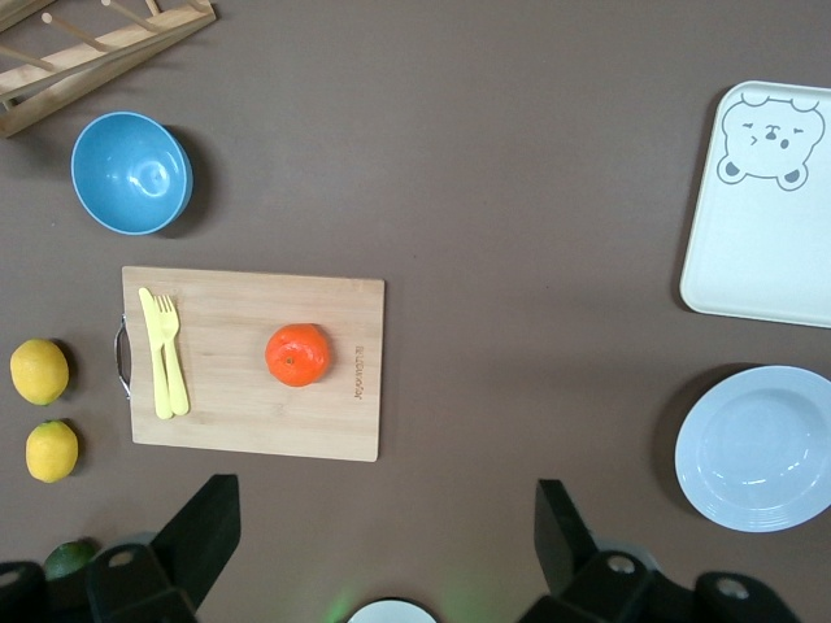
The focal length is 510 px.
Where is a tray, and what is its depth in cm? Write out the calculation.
Pixel: (757, 262)
Endpoints: (754, 318), (778, 84)
Span in the image = sqrt((778 - 754)^2 + (318 - 84)^2) = 235 px
Physical span: about 26.8 cm
Depth = focal length * physical span / span in the image = 510 * 26.8 / 235 = 58.2 cm
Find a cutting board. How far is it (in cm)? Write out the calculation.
Pixel: (243, 412)
Endpoints: (130, 356), (381, 370)
Span in the image = sqrt((381 - 130)^2 + (370 - 356)^2) = 251 px
Physical span: about 32.7 cm
Depth = focal length * physical span / span in the image = 510 * 32.7 / 251 = 66.4 cm
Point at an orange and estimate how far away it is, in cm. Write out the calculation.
Pixel: (299, 357)
Endpoints: (265, 354), (329, 354)
Span in the image = 329 - 265 = 64 px
Physical span: about 7.4 cm
Depth = focal length * physical span / span in the image = 510 * 7.4 / 64 = 59.0 cm
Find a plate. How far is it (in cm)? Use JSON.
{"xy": [755, 440], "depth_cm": 64.0}
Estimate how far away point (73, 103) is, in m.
0.607
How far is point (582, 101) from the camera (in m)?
0.580
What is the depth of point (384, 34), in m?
0.575
